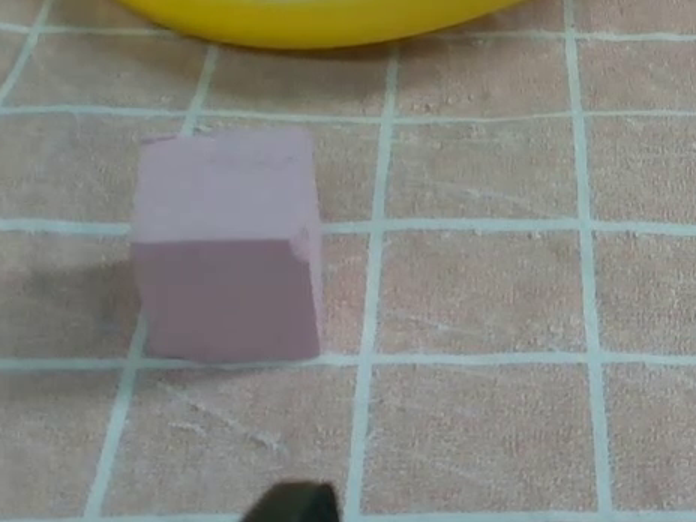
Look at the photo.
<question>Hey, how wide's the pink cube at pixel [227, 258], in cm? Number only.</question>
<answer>3.5</answer>
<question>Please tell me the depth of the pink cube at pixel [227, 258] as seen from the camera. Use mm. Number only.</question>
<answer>264</answer>
